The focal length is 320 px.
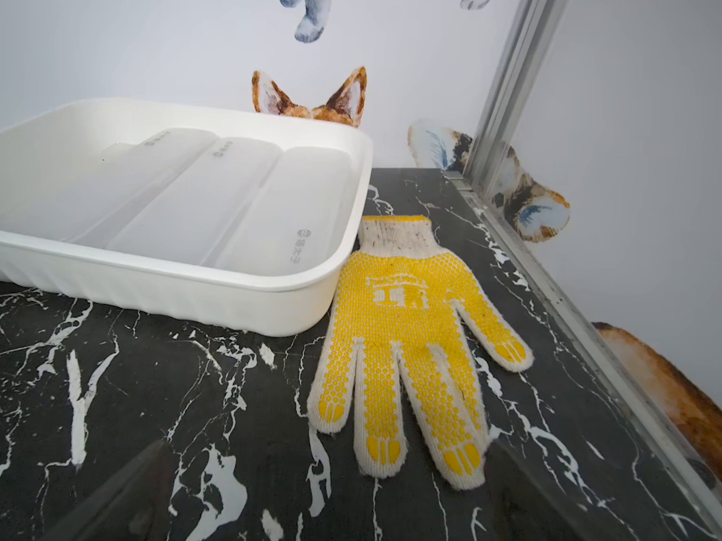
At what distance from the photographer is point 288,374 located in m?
0.214

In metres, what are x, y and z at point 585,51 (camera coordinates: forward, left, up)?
(0.363, -0.233, 0.214)

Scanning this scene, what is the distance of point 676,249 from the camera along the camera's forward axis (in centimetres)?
29.4

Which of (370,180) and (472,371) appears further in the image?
(370,180)

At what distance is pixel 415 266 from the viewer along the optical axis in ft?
0.972

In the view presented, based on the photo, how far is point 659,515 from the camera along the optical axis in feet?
0.611

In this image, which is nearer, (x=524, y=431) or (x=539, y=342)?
(x=524, y=431)

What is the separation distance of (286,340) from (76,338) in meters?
0.153

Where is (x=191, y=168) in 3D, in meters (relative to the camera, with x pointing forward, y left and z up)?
(0.296, 0.166, 0.093)

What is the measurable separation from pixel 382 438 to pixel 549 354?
147 millimetres

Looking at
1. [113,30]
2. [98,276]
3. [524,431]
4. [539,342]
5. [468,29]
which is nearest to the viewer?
[98,276]

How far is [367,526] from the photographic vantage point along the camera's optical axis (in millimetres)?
162

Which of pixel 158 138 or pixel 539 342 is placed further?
pixel 158 138

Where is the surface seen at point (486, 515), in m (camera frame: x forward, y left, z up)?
(0.174, -0.065, -0.122)

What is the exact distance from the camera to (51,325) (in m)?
0.214

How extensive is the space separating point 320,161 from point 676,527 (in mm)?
341

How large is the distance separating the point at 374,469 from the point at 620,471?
0.477ft

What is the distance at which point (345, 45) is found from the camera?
38.3 cm

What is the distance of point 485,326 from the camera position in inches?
10.05

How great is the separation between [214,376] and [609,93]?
1.434 feet

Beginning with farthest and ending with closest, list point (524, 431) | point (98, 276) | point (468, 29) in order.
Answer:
point (468, 29) → point (524, 431) → point (98, 276)

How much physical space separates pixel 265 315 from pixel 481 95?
1.364 ft

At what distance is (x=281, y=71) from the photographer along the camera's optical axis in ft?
1.263
